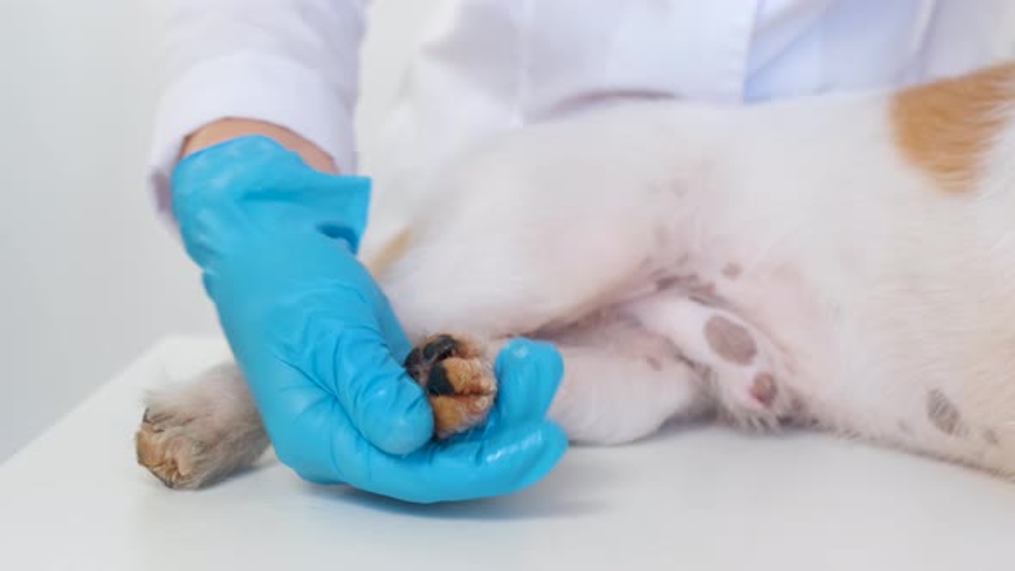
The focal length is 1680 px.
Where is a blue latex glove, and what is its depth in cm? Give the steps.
Pixel: (343, 336)
Edge pixels: (181, 160), (491, 494)
Size in pixels = sqrt((491 - 181)^2 + (494 - 160)^2) = 456 px
True size ≈ 18.5 cm
Distance = focal length * true size / size in pixels = 1680 * 18.5 / 456 = 68.2 cm
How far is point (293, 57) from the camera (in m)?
0.844
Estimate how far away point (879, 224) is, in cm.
74.2
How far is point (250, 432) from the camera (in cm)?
71.3
